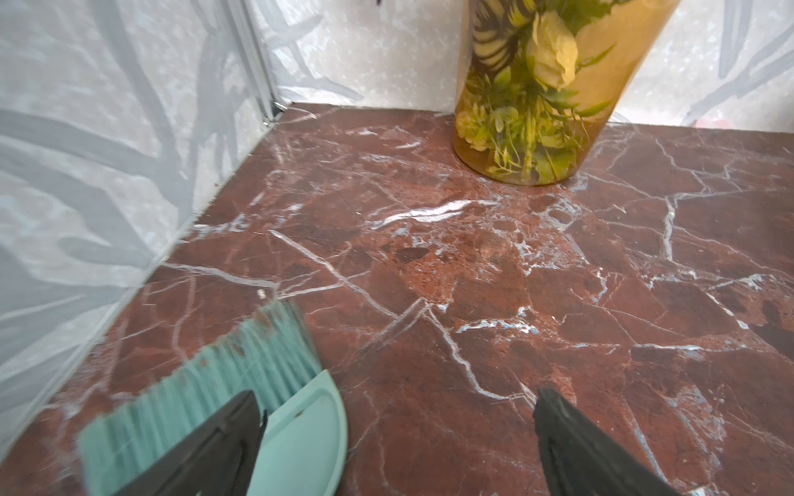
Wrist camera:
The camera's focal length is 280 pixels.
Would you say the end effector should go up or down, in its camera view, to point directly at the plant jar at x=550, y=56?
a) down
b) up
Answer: b) up
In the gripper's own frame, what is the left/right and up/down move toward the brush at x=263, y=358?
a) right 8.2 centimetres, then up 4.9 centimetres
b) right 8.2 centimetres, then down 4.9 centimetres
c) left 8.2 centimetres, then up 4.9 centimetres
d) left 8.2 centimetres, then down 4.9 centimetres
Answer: d) left 8.2 centimetres, then down 4.9 centimetres
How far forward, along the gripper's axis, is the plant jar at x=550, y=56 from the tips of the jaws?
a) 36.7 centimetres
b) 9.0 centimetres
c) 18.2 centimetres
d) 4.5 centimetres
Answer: c) 18.2 centimetres
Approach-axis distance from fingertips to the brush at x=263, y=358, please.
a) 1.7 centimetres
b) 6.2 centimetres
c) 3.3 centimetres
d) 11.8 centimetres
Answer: b) 6.2 centimetres
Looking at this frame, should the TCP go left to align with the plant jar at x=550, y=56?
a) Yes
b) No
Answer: b) No
